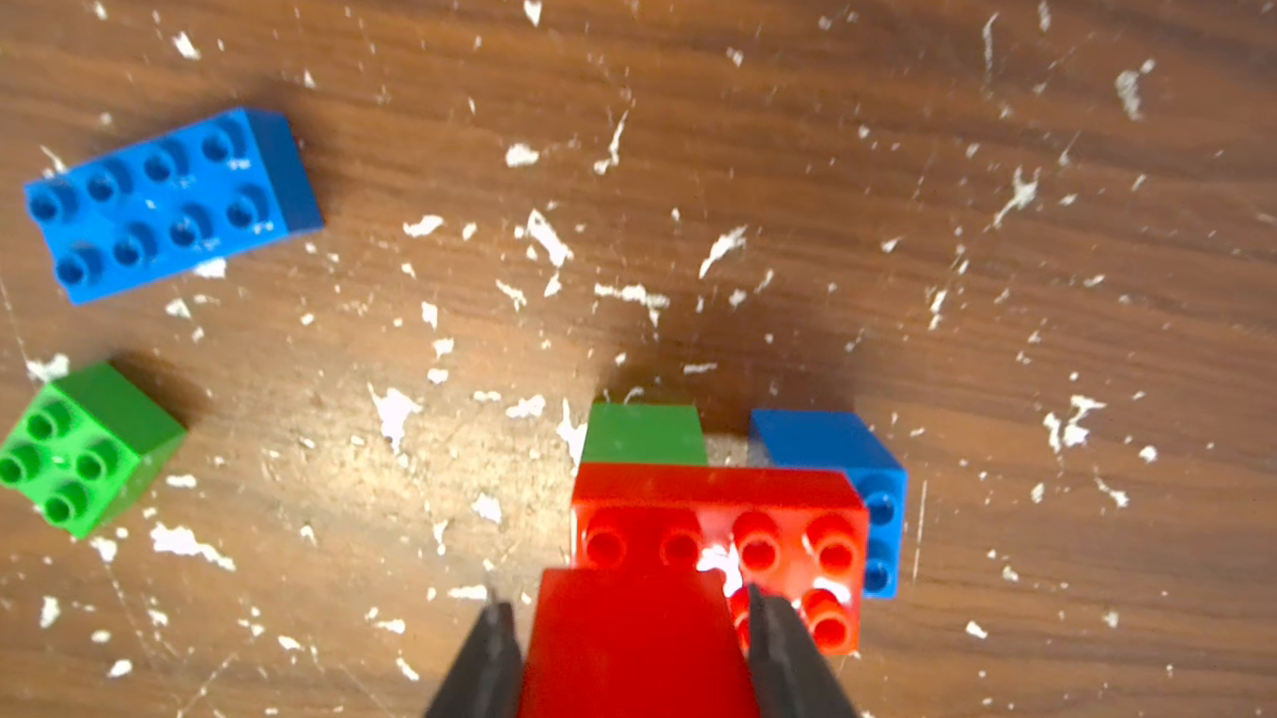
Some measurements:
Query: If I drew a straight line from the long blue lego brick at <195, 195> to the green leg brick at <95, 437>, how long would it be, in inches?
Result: 2.8 in
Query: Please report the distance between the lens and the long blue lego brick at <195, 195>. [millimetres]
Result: 164 mm
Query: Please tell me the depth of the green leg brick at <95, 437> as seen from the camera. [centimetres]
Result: 17.5 cm
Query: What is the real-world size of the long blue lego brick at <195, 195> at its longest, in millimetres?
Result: 68 mm
